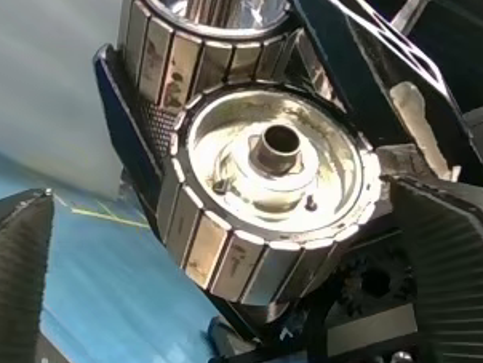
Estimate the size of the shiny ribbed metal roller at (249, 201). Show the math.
Physical size ≈ 3.9 cm
Endpoints: (194, 280), (321, 101)
Apparent size = √((321 - 194)² + (280 - 101)²) = 219 px
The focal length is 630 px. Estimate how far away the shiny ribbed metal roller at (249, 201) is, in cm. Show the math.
Distance = focal length · physical size / apparent size = 630 · 3.9 / 219 = 11.2 cm
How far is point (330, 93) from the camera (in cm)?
12.1
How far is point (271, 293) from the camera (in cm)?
10.7
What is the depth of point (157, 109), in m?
0.122
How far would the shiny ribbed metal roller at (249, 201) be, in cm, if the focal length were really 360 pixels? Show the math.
Distance = focal length · physical size / apparent size = 360 · 3.9 / 219 = 6.4 cm
